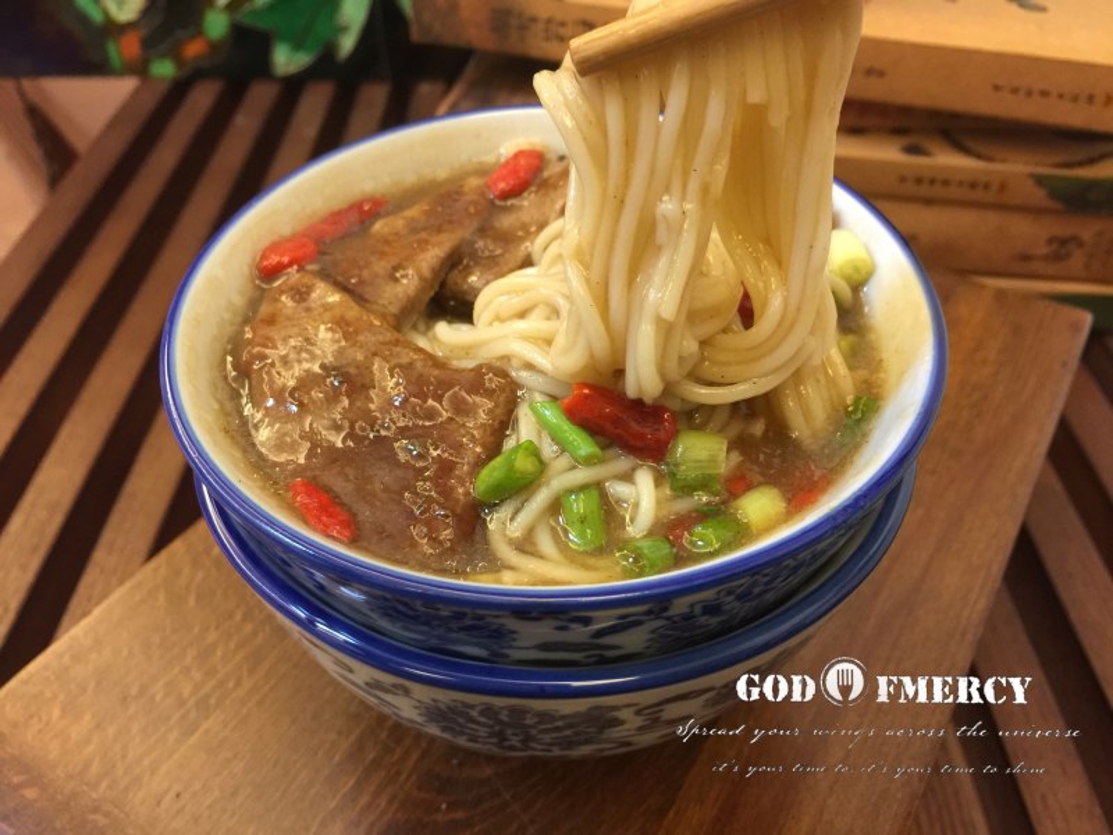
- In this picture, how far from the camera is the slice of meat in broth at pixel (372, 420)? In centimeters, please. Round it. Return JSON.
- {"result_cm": 27}
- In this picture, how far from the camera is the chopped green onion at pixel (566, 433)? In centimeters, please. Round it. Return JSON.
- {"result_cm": 26}
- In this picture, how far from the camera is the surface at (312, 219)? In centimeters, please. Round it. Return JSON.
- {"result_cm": 32}
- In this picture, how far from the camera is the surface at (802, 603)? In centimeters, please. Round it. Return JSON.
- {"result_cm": 24}
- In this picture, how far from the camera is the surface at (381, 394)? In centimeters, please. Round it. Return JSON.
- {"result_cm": 28}
